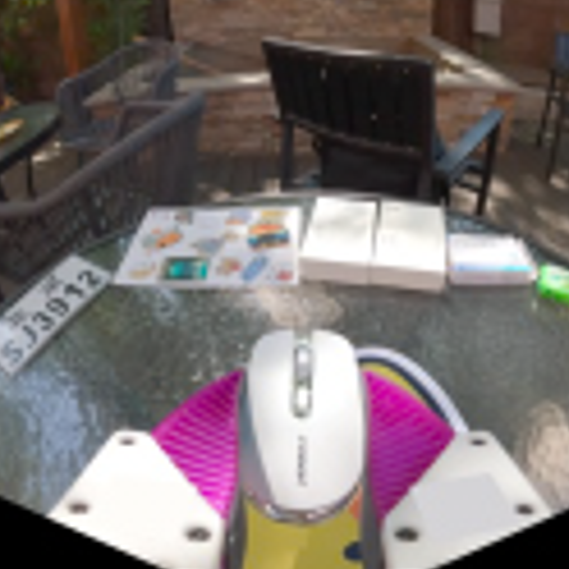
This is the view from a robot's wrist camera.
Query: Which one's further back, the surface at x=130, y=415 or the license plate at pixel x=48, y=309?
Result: license plate at pixel x=48, y=309
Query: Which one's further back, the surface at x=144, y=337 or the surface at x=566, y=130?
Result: surface at x=566, y=130
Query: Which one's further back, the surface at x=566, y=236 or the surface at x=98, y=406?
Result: surface at x=566, y=236
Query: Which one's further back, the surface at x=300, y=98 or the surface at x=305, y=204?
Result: surface at x=300, y=98
